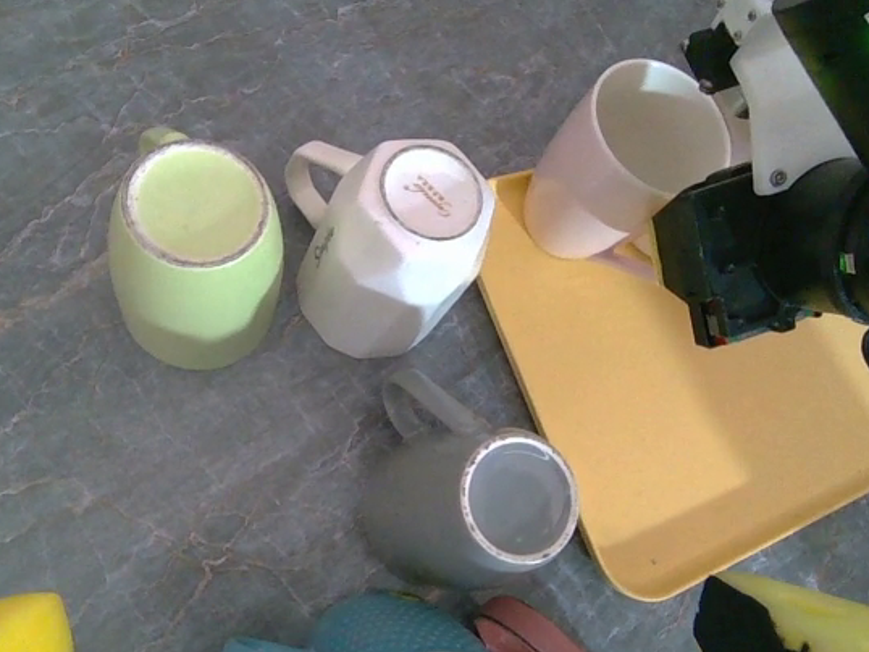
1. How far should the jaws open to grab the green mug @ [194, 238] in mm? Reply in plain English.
I'd put it at 74 mm.
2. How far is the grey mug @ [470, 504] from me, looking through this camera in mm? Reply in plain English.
The camera is 248 mm from the grey mug @ [470, 504].
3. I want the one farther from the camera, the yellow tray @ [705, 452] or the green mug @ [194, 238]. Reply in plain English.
the yellow tray
